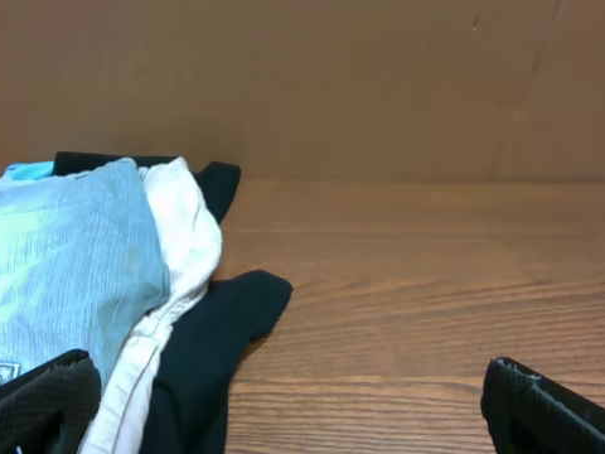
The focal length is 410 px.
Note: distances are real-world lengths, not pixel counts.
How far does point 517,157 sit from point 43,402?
684 mm

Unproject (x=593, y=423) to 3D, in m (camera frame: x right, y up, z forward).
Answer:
(0.046, -0.031, 0.065)

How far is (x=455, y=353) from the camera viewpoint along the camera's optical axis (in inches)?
12.90

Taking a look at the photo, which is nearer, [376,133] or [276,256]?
[276,256]

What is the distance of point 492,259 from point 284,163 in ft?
1.02

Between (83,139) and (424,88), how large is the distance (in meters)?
0.48

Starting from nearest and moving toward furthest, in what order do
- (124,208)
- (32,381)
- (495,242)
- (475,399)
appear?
(32,381) → (475,399) → (124,208) → (495,242)

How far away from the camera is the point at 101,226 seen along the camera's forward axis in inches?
12.64

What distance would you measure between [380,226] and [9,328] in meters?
0.38

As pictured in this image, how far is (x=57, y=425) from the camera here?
0.08 metres

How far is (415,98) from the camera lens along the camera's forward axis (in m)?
0.57

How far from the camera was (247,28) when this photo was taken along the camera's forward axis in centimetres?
50.1

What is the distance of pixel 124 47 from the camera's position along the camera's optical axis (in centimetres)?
50.5

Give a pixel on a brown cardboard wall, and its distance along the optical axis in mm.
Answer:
(391, 88), 556 mm

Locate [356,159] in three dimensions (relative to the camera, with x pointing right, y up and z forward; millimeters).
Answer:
(79, 100, 612)

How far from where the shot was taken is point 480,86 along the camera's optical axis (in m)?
0.56

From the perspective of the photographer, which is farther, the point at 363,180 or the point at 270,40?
the point at 363,180

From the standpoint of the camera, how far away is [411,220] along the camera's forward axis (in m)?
0.52
